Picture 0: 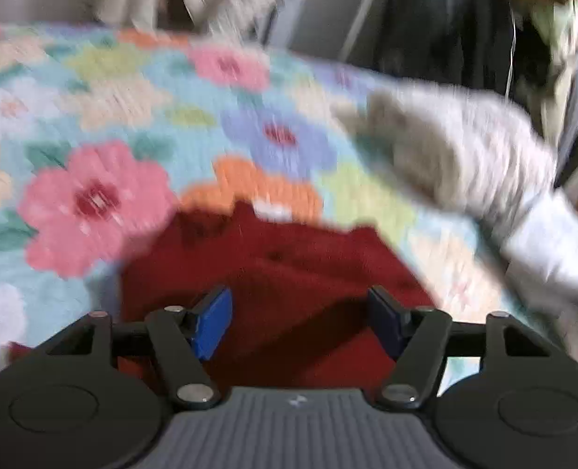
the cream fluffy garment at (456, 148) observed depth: 384 mm
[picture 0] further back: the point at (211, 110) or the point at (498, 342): The point at (211, 110)
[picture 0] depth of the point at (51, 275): 224 mm
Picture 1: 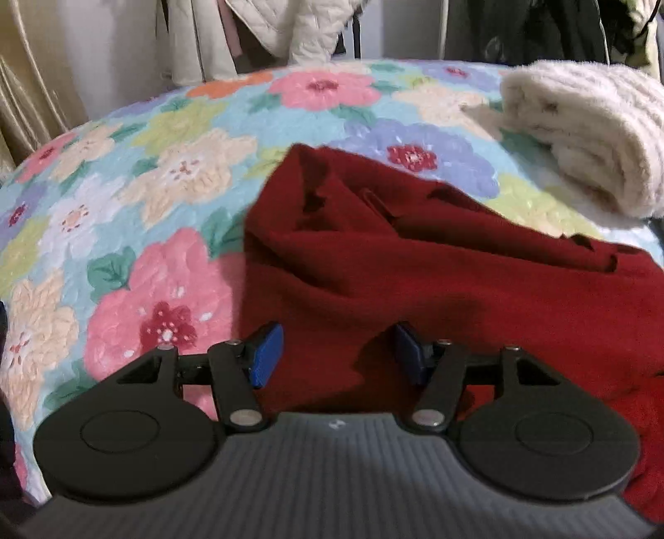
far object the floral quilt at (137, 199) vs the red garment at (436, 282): The floral quilt
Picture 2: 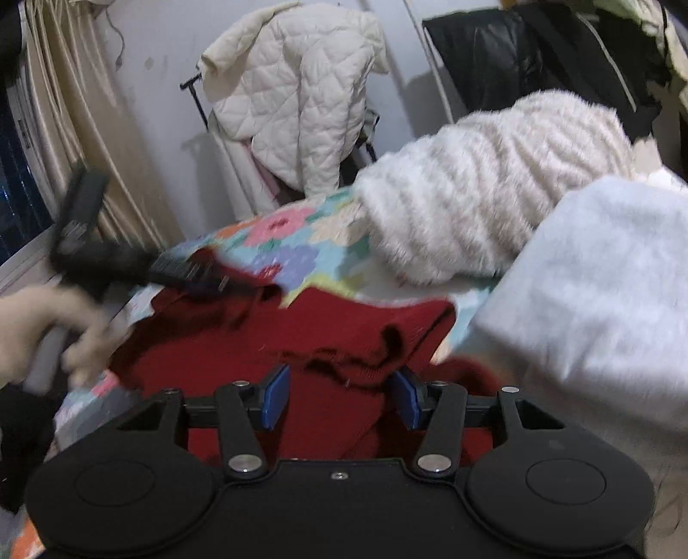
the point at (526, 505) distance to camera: 40 mm
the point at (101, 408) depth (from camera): 318 mm
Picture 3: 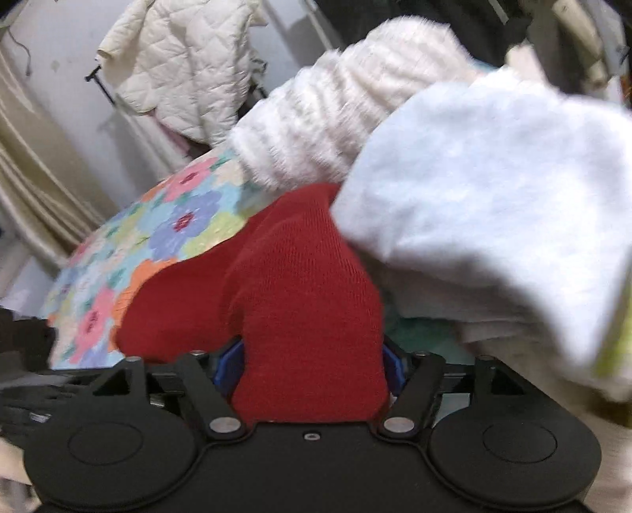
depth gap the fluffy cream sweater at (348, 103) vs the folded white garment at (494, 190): 116 mm
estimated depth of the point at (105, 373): 73 mm
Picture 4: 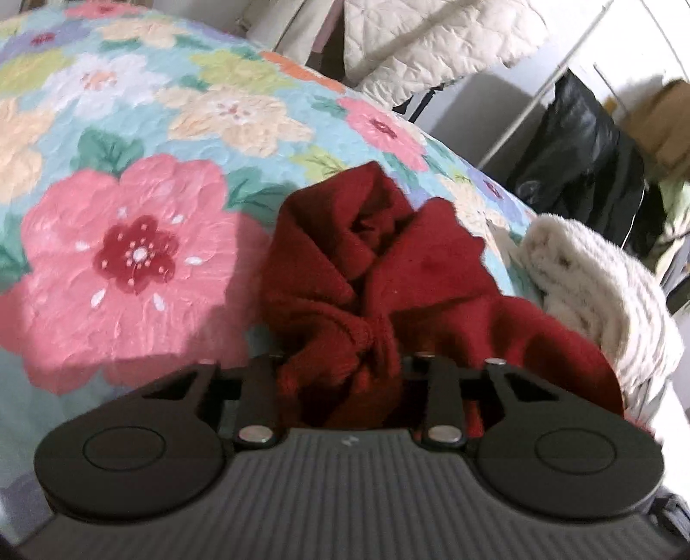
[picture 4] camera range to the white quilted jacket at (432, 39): 539 mm
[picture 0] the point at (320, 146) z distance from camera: 456 mm
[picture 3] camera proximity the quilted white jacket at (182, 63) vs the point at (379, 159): The point at (379, 159)
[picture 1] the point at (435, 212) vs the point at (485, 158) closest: The point at (435, 212)
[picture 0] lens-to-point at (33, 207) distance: 255 mm
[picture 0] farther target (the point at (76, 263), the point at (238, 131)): The point at (238, 131)
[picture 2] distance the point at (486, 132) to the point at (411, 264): 135 mm
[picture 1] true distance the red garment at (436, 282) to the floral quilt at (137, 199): 281 mm
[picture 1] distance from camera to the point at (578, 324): 145 mm
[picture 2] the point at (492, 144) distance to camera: 219 mm
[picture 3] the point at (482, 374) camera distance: 75 mm
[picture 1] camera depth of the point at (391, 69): 440 mm
